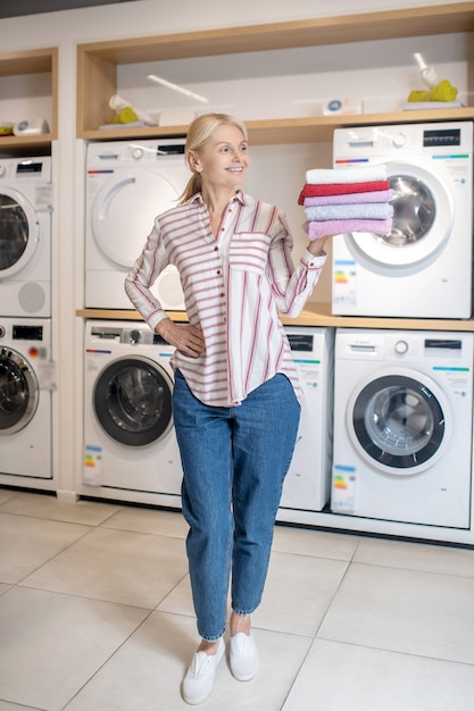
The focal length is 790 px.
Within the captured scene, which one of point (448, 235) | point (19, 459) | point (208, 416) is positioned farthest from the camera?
point (19, 459)

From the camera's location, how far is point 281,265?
2.08 metres

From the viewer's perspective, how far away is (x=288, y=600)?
2650mm

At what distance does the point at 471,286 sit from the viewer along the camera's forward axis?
3199 mm

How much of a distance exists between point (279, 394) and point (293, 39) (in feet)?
7.02

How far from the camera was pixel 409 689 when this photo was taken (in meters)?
2.08

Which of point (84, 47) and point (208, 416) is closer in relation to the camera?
point (208, 416)

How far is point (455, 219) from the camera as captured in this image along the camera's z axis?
3.12 metres

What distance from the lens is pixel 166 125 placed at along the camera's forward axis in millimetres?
3557

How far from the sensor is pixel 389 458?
10.6 ft

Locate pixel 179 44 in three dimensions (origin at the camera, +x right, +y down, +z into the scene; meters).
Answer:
(-0.26, -1.40, 3.58)

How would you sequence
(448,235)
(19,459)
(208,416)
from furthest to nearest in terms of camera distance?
(19,459), (448,235), (208,416)

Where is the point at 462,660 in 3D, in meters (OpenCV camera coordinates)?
(0.64, 0.86, 2.24)

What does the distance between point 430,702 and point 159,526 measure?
63.9 inches

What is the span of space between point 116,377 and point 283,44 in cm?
171

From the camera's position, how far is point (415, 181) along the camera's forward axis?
3.17 meters

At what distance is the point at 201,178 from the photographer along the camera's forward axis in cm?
212

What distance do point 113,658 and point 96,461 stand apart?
1.51 m

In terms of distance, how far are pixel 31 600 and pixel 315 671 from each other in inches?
39.6

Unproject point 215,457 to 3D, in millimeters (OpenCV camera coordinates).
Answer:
(-55, 257, 2004)

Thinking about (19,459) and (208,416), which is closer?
(208,416)

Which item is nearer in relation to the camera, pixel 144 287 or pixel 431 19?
pixel 144 287

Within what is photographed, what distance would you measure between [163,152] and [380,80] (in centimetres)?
105
